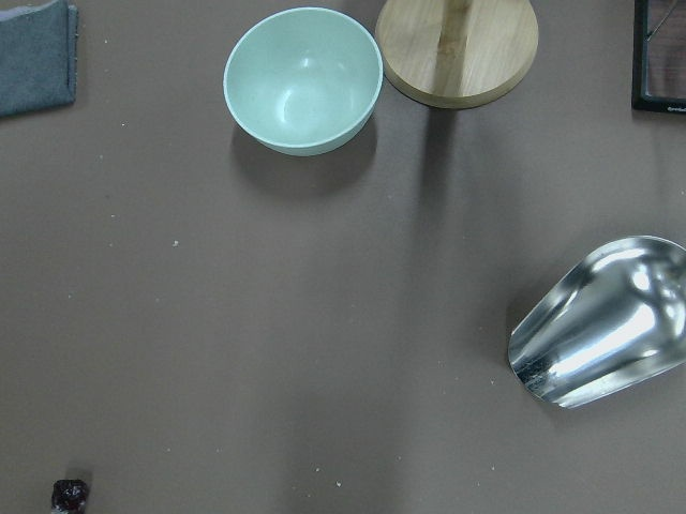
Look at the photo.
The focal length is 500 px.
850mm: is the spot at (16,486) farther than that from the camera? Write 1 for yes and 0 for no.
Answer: 0
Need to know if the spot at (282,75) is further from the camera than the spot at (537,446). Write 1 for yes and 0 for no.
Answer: 1
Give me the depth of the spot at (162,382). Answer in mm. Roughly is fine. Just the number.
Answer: 415
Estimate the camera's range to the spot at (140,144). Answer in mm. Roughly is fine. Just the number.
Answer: 474
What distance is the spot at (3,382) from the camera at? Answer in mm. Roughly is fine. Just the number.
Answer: 429
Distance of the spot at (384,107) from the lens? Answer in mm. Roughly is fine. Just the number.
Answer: 457
